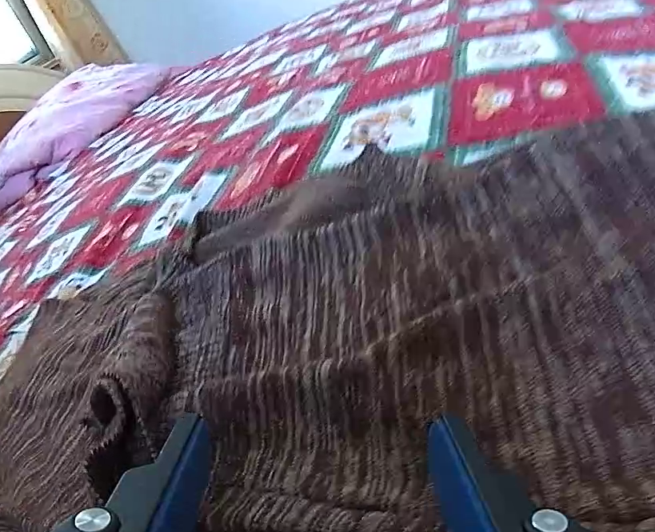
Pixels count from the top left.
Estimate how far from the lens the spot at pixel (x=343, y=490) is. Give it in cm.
Roughly 12.8cm

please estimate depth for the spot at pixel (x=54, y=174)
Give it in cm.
Roughly 90.8cm

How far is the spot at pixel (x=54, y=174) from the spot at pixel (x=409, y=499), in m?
Roughly 1.022m

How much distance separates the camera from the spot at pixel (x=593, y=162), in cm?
Roughly 17.1cm

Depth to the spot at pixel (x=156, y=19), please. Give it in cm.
Roughly 183.8cm

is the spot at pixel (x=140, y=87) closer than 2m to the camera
Yes

